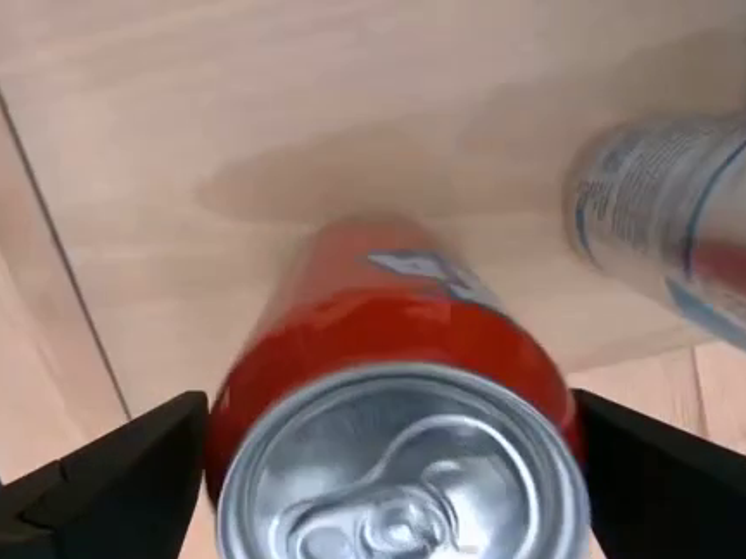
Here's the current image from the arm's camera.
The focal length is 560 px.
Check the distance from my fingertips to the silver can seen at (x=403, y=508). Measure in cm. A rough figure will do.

3

